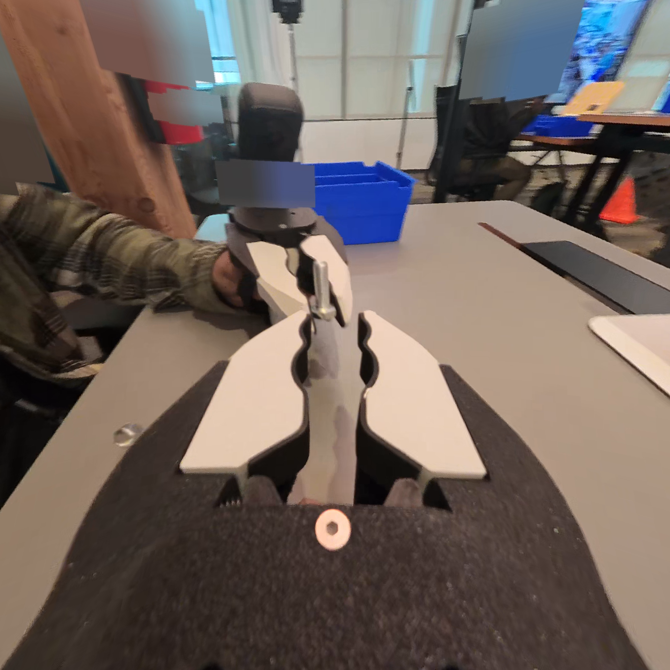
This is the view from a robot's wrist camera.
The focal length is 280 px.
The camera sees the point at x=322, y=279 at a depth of 17.9 centimetres.
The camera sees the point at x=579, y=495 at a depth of 18.4 centimetres.
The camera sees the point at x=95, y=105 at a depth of 53.6 centimetres.
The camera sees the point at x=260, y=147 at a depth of 21.1 centimetres.
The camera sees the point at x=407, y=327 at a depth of 32.4 centimetres.
